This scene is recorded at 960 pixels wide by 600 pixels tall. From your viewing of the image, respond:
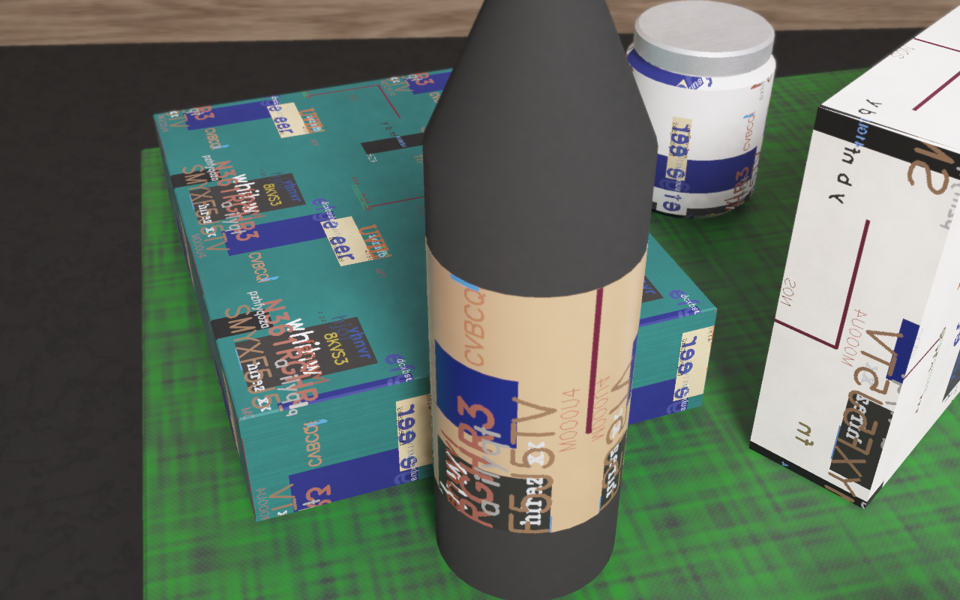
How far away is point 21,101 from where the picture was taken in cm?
262.1

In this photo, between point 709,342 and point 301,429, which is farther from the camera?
point 709,342

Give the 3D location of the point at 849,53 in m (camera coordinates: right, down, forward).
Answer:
(0.951, -0.634, 2.846)

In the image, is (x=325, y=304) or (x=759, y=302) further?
(x=759, y=302)

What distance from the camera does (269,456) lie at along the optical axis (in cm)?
45.2

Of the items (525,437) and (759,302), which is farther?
(759,302)

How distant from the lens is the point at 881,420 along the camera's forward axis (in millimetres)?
449

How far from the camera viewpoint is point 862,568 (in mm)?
452

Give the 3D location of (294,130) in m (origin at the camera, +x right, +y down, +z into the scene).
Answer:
(-0.105, -0.096, 0.628)

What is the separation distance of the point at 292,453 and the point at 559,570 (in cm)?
11.9

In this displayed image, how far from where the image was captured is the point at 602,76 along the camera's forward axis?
32.5 centimetres

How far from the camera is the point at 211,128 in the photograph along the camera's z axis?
63.0 cm

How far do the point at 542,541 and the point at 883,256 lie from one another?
167 mm

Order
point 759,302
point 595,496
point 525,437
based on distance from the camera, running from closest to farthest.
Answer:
point 525,437 → point 595,496 → point 759,302

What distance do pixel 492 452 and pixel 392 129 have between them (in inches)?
11.24

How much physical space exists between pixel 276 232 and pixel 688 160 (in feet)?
0.80

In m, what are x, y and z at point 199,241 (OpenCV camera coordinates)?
(-0.136, -0.029, 0.537)

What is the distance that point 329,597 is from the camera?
440mm

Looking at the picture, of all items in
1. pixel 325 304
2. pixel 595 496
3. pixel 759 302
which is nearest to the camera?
pixel 595 496

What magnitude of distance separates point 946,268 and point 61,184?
2.18 metres

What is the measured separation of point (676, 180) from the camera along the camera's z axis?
64.5 centimetres

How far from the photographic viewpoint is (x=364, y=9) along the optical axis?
113.03 inches

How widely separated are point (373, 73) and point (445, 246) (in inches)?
97.18
